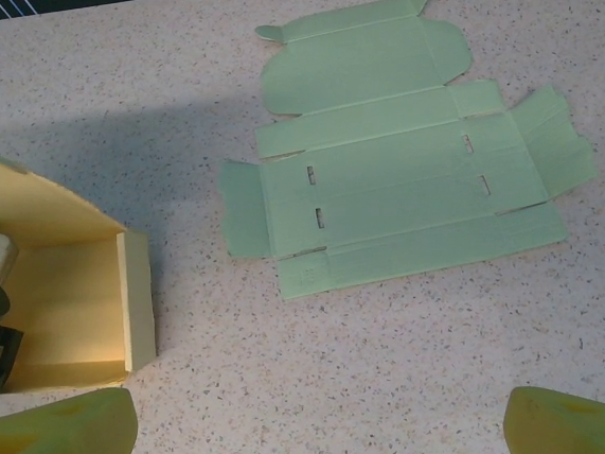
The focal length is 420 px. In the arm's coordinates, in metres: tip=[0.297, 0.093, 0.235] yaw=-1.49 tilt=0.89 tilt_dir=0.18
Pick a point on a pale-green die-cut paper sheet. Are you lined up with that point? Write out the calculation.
Pale-green die-cut paper sheet: pixel (404, 173)
Going straight down, the gripper lands at: (356, 432)
Error right in the picture ≈ 0.052 m
Error up in the picture ≈ 0.212 m
Picture right, in the arm's axes = (cos(yaw), sin(yaw)) = (cos(-1.49), sin(-1.49)) = (0.081, -0.997)
Picture up, in the arm's axes = (-sin(yaw), cos(yaw)) = (0.997, 0.081)
Move = error right * picture right + error up * picture up = 0.052 * (0.081, -0.997) + 0.212 * (0.997, 0.081) = (0.216, -0.035) m
New position = tip + move = (0.297, 0.093) + (0.216, -0.035) = (0.513, 0.058) m
Length of the move = sqrt(0.216^2 + (-0.035)^2) = 0.219 m
Lined up (within 0.02 m)? 0.219 >= 0.02, so no
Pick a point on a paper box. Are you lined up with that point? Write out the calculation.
Paper box: pixel (76, 286)
Going straight down, the gripper lands at: (356, 432)
Error right in the picture ≈ -0.235 m
Error up in the picture ≈ 0.116 m
Picture right, in the arm's axes = (cos(yaw), sin(yaw)) = (cos(-1.49), sin(-1.49)) = (0.081, -0.997)
Picture up, in the arm's axes = (-sin(yaw), cos(yaw)) = (0.997, 0.081)
Move = error right * picture right + error up * picture up = -0.235 * (0.081, -0.997) + 0.116 * (0.997, 0.081) = (0.097, 0.244) m
New position = tip + move = (0.297, 0.093) + (0.097, 0.244) = (0.394, 0.337) m
Length of the move = sqrt(0.097^2 + 0.244^2) = 0.263 m
Lined up (within 0.02 m)? 0.263 >= 0.02, so no
